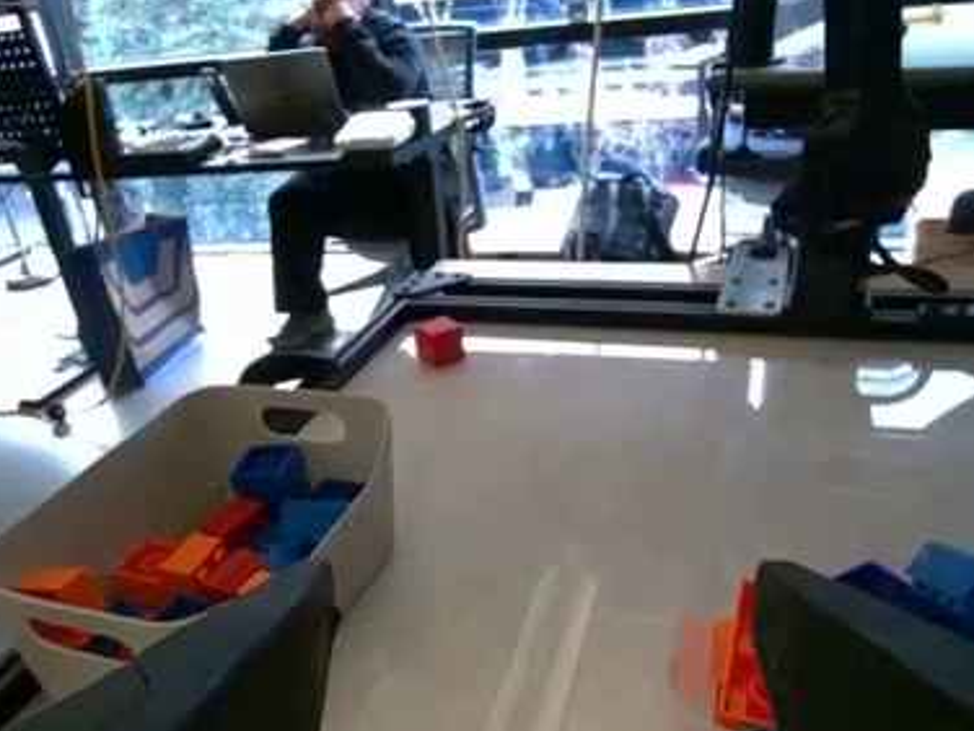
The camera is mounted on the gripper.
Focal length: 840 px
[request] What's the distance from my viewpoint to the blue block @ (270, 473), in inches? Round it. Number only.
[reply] 19
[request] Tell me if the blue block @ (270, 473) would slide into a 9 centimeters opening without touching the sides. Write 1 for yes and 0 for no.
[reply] 1
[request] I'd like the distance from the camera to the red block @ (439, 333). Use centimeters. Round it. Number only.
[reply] 68
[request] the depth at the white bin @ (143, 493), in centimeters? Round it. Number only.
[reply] 47
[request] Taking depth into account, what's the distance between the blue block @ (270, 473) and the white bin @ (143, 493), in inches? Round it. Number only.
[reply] 3
